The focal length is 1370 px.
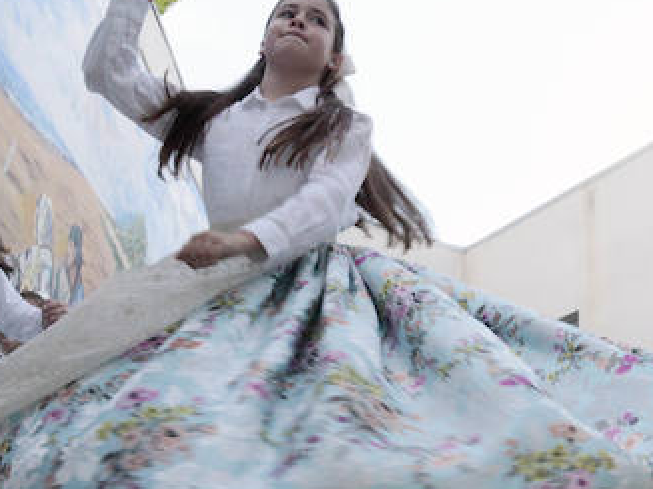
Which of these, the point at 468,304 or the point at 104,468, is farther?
the point at 468,304

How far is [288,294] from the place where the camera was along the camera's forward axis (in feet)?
7.02

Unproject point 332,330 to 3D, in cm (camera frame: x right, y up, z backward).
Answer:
(1, -12, -197)

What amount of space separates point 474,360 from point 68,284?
4589mm

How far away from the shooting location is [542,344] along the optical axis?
6.77ft

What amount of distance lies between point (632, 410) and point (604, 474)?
19 centimetres

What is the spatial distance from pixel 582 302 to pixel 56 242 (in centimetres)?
668

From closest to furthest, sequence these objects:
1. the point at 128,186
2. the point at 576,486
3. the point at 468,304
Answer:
the point at 576,486 < the point at 468,304 < the point at 128,186

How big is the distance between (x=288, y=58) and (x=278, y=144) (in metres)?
0.26

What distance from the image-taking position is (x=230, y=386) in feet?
6.01

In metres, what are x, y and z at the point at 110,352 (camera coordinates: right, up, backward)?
(-0.30, -0.15, -1.99)

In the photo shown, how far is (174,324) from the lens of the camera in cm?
205

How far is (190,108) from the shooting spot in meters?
2.50

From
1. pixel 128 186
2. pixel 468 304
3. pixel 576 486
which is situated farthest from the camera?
pixel 128 186

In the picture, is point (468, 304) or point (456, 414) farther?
point (468, 304)

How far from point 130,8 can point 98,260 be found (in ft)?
14.6

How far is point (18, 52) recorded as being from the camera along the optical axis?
5.63 meters

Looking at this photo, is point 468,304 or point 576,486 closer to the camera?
point 576,486

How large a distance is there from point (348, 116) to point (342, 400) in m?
0.76

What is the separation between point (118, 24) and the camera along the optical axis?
250 centimetres

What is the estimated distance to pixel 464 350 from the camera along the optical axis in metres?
1.91

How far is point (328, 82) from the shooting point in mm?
2580

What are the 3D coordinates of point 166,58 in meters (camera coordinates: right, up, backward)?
(-1.02, 1.21, -9.09)
